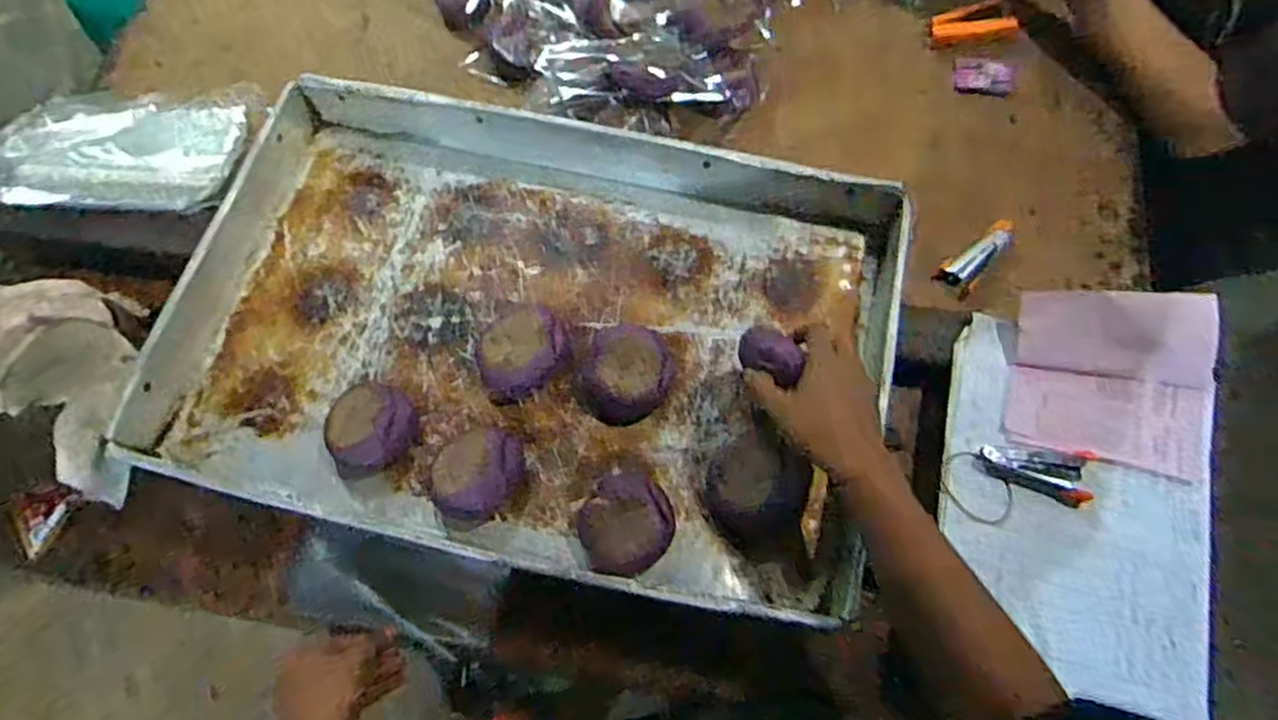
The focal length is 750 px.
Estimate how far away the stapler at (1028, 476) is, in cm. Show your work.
Edges: (976, 460), (1092, 493)
Actual size ≈ 10.5 cm
Apparent size = √((1092 − 976)² + (493 − 460)²) = 121 px
Depth = focal length × actual size / apparent size = 750 × 10.5 / 121 = 65.1 cm
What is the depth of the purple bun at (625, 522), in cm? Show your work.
Edges: (625, 468), (625, 577)
Actual size ≈ 9.1 cm
Apparent size = 577 − 468 = 109 px
Depth = focal length × actual size / apparent size = 750 × 9.1 / 109 = 62.6 cm
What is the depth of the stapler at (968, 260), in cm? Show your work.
Edges: (1006, 220), (947, 288)
Actual size ≈ 9.4 cm
Apparent size = √((1006 − 947)² + (288 − 220)²) = 90 px
Depth = focal length × actual size / apparent size = 750 × 9.4 / 90 = 78.3 cm
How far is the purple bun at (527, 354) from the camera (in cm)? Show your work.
Edges: (515, 304), (515, 402)
Actual size ≈ 9.0 cm
Apparent size = 402 − 304 = 98 px
Depth = focal length × actual size / apparent size = 750 × 9.0 / 98 = 68.9 cm
